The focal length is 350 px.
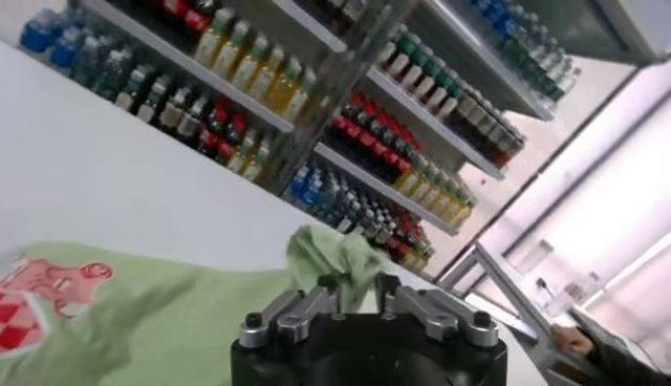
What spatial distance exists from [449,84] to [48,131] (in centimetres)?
135.4

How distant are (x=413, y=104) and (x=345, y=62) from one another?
344 mm

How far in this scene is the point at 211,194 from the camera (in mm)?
488

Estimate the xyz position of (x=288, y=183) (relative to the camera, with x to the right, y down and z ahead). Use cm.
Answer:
(-20.0, -5.3, 138.1)

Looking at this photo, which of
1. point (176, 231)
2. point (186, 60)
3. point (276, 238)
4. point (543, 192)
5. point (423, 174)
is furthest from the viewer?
point (543, 192)

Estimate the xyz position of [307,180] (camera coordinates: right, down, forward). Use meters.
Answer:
(-0.136, -0.067, 1.500)

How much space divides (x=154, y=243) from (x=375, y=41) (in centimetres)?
100.8

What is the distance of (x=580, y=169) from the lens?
7.675 feet

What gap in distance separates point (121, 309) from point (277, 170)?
3.541ft

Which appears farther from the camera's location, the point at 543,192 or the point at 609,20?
the point at 543,192

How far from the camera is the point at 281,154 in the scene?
1.362m

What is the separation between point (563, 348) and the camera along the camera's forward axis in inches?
41.57

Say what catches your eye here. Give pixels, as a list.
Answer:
- green cloth (341, 257)

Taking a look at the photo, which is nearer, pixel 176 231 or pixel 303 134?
pixel 176 231

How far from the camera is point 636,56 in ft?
4.340

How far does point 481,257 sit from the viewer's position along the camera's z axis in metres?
1.480

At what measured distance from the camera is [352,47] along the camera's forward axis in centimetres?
119.5

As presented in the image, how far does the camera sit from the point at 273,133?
1.477 metres
